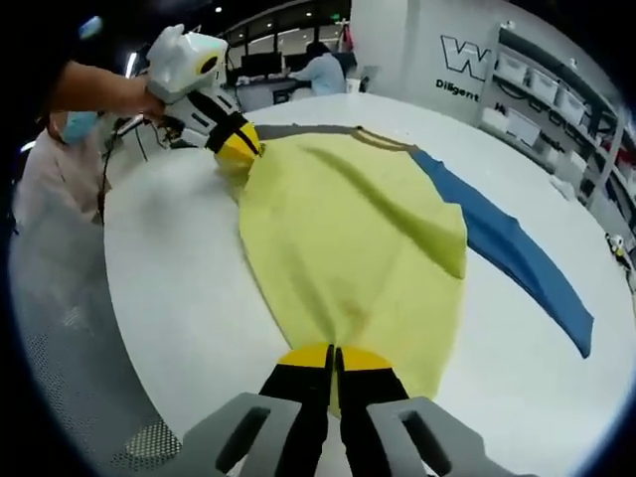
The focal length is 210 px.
Q1. Quick one: the person at (322, 70) or the surface at (477, 290), which is farther out from the camera?
A1. the person at (322, 70)

Q2. Quick one: the surface at (149, 243) or the surface at (253, 319), which is farther out from the camera?
A2. the surface at (149, 243)

Q3. Quick one: the surface at (325, 252) or the surface at (325, 320), which is farther out from the camera?
A3. the surface at (325, 252)

